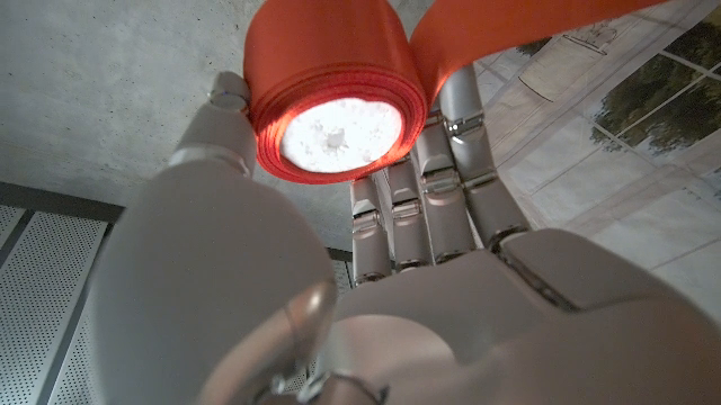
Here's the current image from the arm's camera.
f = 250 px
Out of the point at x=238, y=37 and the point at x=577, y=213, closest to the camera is the point at x=577, y=213.
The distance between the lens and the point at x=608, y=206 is 17.0 inches.
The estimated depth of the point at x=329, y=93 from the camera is 3.4 inches.
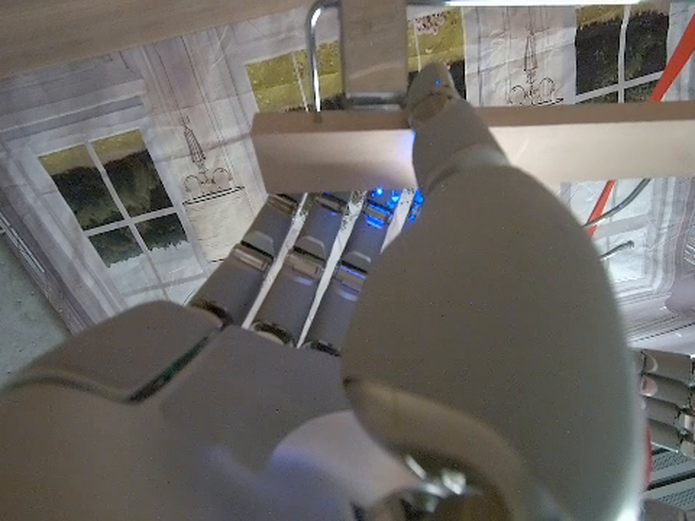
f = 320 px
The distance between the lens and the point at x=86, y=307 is 25.1 inches.
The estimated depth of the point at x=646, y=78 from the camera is 22.1 inches.
